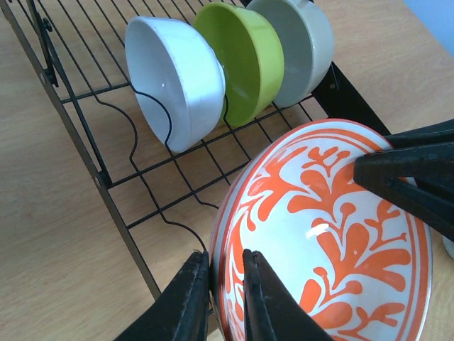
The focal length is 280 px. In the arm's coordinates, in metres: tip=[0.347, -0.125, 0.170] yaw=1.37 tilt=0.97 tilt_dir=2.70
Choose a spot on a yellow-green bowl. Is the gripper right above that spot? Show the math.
Yellow-green bowl: at (242, 62)
Going straight down, the gripper lands at: (226, 266)
Offset right in the picture ~ 0.049 m
Offset up in the picture ~ 0.218 m
Picture right, in the arm's axes = (cos(yaw), sin(yaw)) = (cos(1.37), sin(1.37)) = (0.199, 0.980)
Picture up, in the arm's axes = (-sin(yaw), cos(yaw)) = (-0.980, 0.199)
Move = offset right * picture right + offset up * picture up = 0.049 * (0.199, 0.980) + 0.218 * (-0.980, 0.199) = (-0.204, 0.091) m
Target = tip + move = (0.347, -0.125) + (-0.204, 0.091) = (0.143, -0.034) m
Length of the move = sqrt((-0.204)**2 + 0.091**2) = 0.223 m
Lined up (within 0.02 m)? 0.223 >= 0.02, so no
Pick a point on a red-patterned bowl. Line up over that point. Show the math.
Red-patterned bowl: at (349, 253)
Going straight down, the gripper lands at: (226, 266)
Offset right in the picture ~ 0.086 m
Offset up in the picture ~ 0.015 m
Picture right, in the arm's axes = (cos(yaw), sin(yaw)) = (cos(1.37), sin(1.37)) = (0.199, 0.980)
Picture up, in the arm's axes = (-sin(yaw), cos(yaw)) = (-0.980, 0.199)
Move = offset right * picture right + offset up * picture up = 0.086 * (0.199, 0.980) + 0.015 * (-0.980, 0.199) = (0.002, 0.087) m
Target = tip + move = (0.347, -0.125) + (0.002, 0.087) = (0.349, -0.038) m
Length of the move = sqrt(0.002**2 + 0.087**2) = 0.087 m
Lined up already (within 0.02 m)? 0.087 >= 0.02, so no
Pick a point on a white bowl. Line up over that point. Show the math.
White bowl: at (174, 67)
Going straight down, the gripper lands at: (226, 266)
Offset right in the picture ~ -0.023 m
Offset up in the picture ~ 0.132 m
Picture right, in the arm's axes = (cos(yaw), sin(yaw)) = (cos(1.37), sin(1.37)) = (0.199, 0.980)
Picture up, in the arm's axes = (-sin(yaw), cos(yaw)) = (-0.980, 0.199)
Move = offset right * picture right + offset up * picture up = -0.023 * (0.199, 0.980) + 0.132 * (-0.980, 0.199) = (-0.134, 0.004) m
Target = tip + move = (0.347, -0.125) + (-0.134, 0.004) = (0.213, -0.121) m
Length of the move = sqrt((-0.134)**2 + 0.004**2) = 0.134 m
Lined up already (within 0.02 m)? 0.134 >= 0.02, so no
